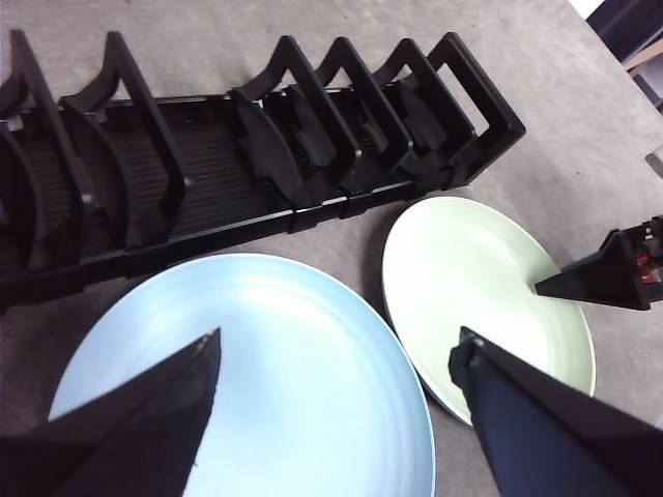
- Suppose the green plate at [461, 266] gets bumped rightward in the photo. Does that move it toward the centre?
= no
- If you cut the picture in two and binned the half without the part of the green plate at [461, 266], which half, left or right, did you bin?
= left
